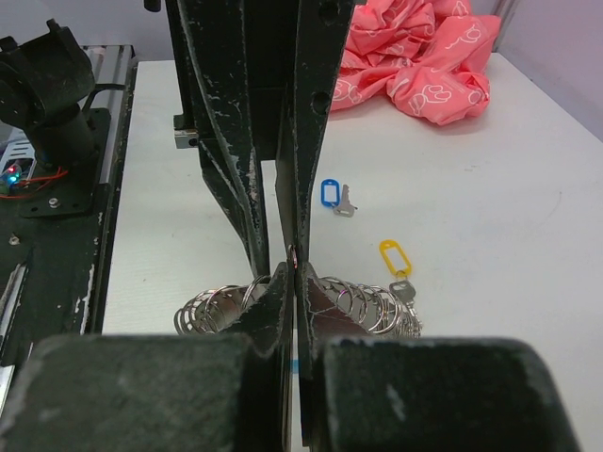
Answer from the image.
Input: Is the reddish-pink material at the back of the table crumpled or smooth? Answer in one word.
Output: Crumpled
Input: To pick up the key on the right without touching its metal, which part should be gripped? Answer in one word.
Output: Tag
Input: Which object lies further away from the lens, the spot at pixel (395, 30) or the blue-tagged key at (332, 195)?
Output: The spot at pixel (395, 30)
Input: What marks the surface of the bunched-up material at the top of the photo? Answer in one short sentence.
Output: It has white printed markings on a reddish-pink background.
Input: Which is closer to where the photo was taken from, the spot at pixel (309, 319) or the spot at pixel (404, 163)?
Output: The spot at pixel (309, 319)
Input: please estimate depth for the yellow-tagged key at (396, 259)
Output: 38.8 cm
